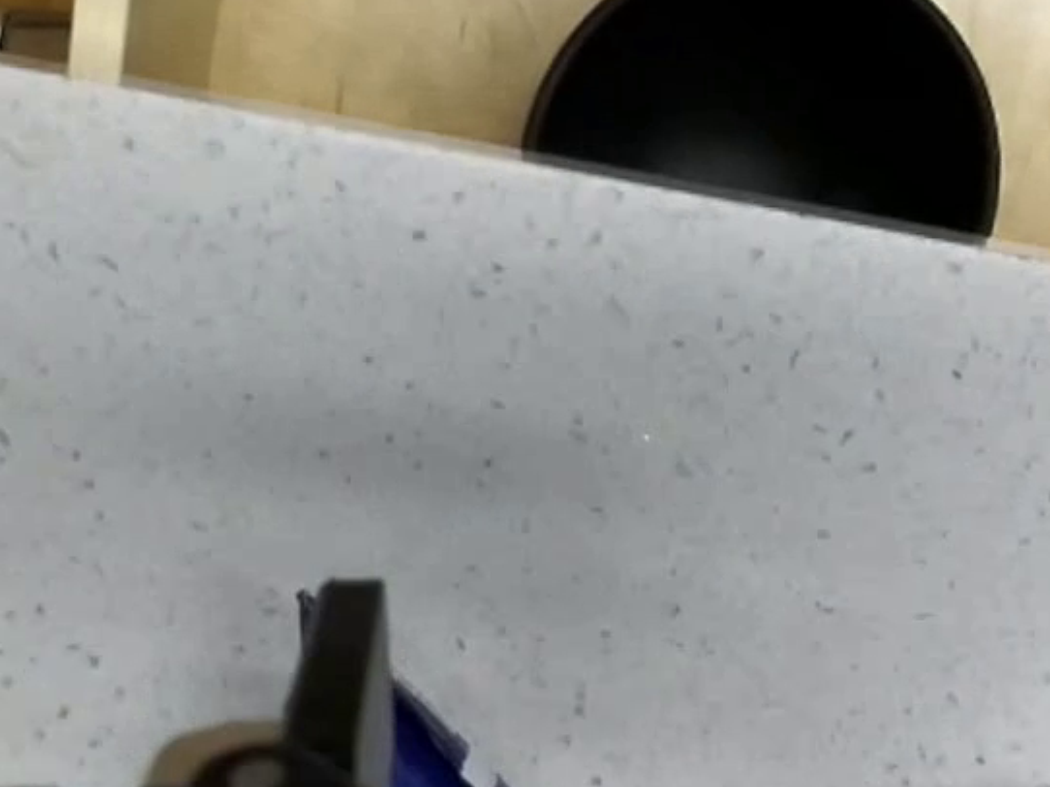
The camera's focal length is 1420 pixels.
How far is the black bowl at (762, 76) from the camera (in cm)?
35.5
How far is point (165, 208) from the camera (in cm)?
27.5
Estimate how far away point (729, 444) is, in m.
0.287
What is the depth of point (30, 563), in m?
0.297
